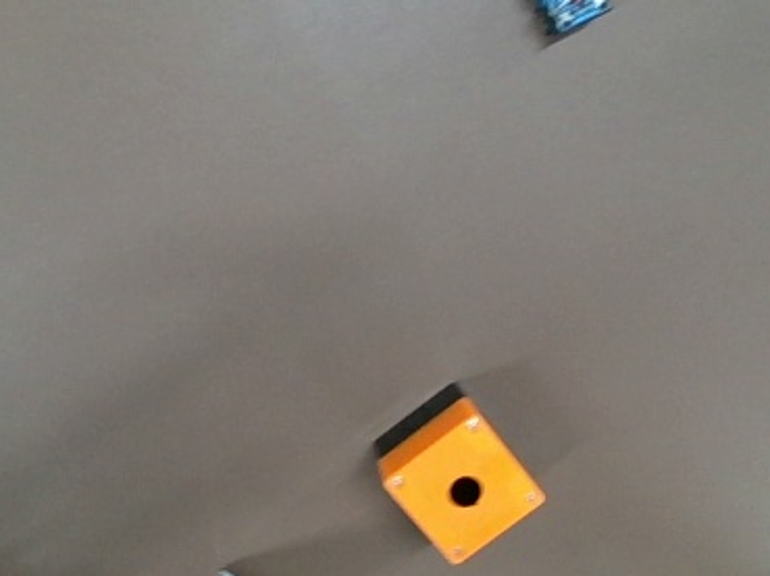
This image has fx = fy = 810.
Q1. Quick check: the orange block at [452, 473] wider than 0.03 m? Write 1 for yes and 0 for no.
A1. 1

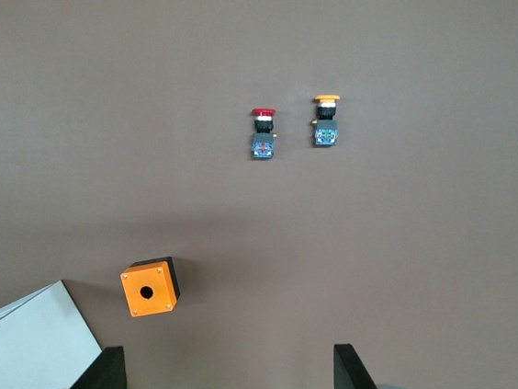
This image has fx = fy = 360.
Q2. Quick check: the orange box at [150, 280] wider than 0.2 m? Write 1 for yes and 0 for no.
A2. 0

